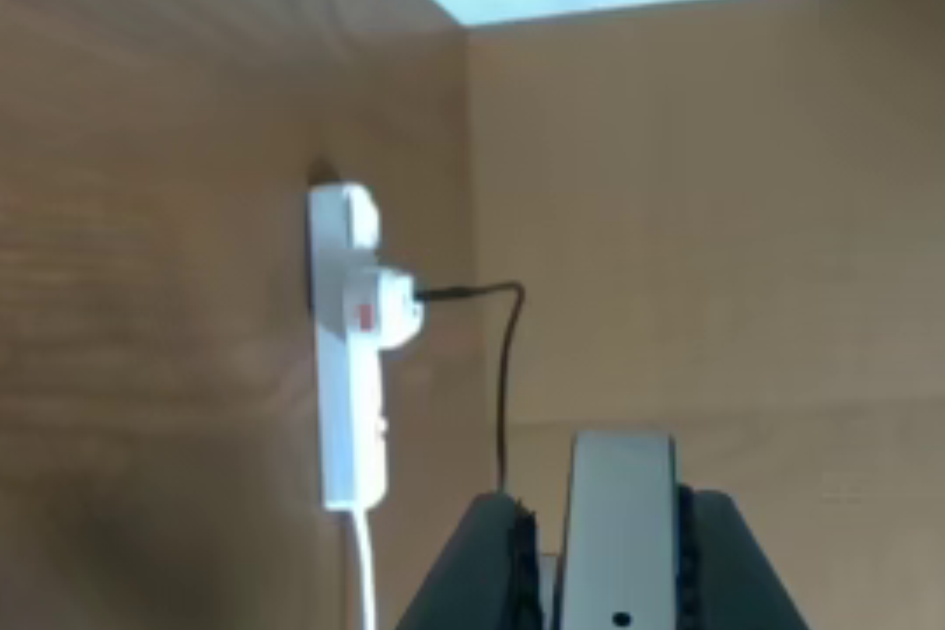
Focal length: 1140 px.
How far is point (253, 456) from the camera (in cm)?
62.5
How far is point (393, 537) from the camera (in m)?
0.83
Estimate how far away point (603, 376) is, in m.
1.10
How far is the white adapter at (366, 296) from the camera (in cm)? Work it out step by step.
Actual span ≈ 20.5 cm
Edge pixels: (360, 186), (377, 500)
Span in the image = √((377 - 360)² + (500 - 186)²) = 314 px
Depth = focal length · actual span / span in the image = 1140 · 20.5 / 314 = 74.4 cm
